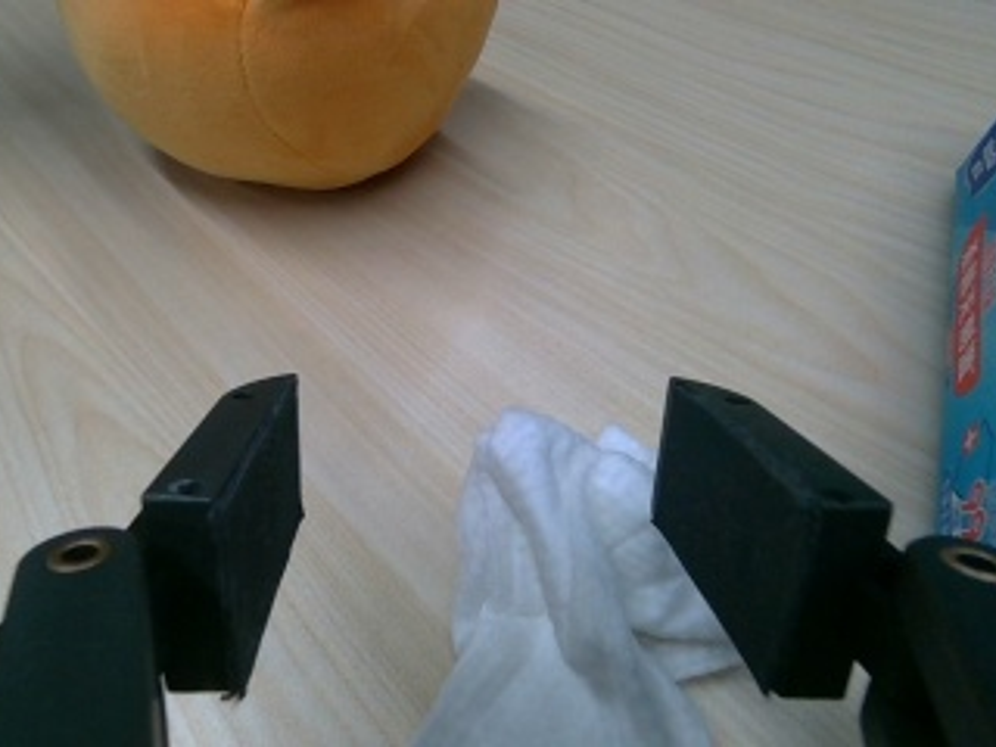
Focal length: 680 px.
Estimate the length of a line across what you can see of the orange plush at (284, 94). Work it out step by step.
Real size: about 11.2 cm
Endpoints: (101, 94), (455, 94)
Size in pixels = 455 - 101 = 354 px
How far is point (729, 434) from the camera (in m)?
0.081
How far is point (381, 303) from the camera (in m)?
0.212
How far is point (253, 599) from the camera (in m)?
0.080
